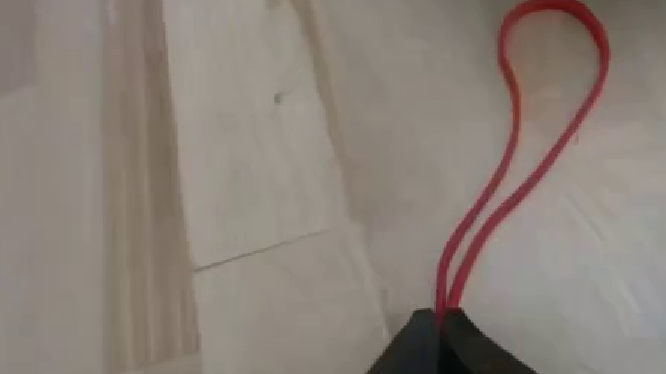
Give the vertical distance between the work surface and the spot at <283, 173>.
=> Its height is 0 mm.
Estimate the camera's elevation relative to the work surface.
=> It's 102 mm up.
